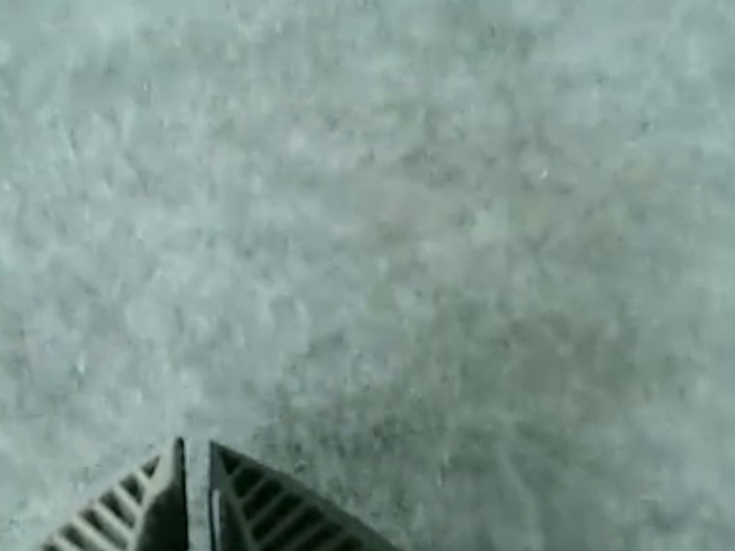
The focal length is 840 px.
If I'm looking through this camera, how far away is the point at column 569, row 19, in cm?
Around 21.5 cm.

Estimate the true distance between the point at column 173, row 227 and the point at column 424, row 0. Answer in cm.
Around 8.6 cm.

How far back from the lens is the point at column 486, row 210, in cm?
Around 19.1 cm.

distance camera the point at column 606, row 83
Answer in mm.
Around 208 mm.

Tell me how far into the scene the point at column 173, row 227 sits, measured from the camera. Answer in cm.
Around 18.5 cm.

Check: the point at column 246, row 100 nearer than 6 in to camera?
No.

